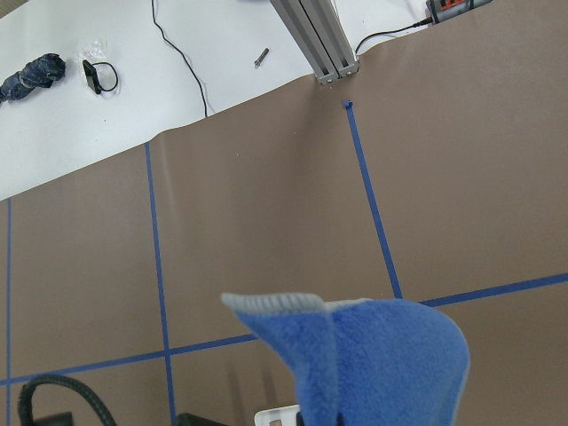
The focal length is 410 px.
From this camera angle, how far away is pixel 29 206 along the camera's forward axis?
3.010 feet

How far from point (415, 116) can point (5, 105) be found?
118.3cm

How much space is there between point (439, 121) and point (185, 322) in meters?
0.522

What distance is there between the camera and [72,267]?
0.831 metres

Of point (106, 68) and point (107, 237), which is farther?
point (106, 68)

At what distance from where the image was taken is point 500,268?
0.533m

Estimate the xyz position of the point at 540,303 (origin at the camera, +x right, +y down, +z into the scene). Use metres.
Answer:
(0.317, 0.115, 0.508)

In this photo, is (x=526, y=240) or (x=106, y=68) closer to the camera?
(x=526, y=240)

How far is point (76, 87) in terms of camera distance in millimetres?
1089

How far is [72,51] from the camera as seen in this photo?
112.6 cm

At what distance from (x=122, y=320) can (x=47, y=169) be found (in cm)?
54.6

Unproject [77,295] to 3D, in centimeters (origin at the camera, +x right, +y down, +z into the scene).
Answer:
(-41.0, 16.5, 81.2)

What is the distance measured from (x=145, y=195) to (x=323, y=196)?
36.1cm

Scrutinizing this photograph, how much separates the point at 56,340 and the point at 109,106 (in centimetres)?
56.1

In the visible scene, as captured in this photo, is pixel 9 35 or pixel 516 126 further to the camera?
pixel 9 35

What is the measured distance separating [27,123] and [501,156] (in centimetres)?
118.2

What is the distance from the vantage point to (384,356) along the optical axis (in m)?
0.162

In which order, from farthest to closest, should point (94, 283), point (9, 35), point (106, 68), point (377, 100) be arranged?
point (9, 35) > point (106, 68) > point (94, 283) > point (377, 100)

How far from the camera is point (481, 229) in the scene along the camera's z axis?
1.804ft

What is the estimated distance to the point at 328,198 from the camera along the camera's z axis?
2.112 feet

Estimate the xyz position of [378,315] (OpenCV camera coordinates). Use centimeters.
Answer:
(3.9, 4.4, 17.2)

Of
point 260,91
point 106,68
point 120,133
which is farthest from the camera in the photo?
point 106,68

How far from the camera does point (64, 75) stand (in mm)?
1118
